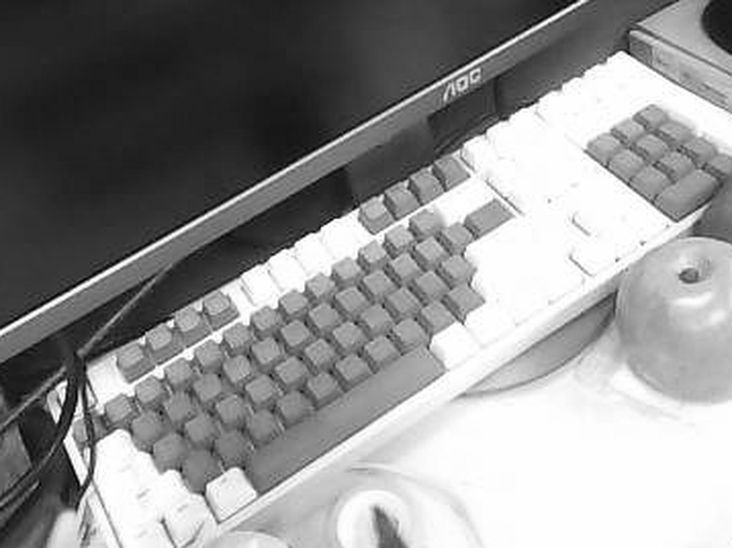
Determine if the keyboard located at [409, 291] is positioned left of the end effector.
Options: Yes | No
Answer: No
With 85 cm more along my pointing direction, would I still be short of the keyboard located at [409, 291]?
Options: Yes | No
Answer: No
